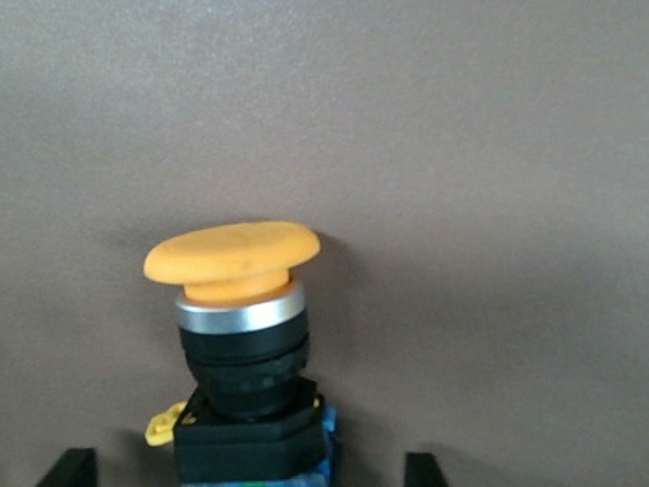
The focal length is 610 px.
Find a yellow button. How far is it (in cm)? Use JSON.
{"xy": [231, 264], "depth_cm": 12.7}
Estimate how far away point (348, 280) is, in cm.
15.3
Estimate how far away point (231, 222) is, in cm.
15.4
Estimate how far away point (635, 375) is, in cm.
15.0
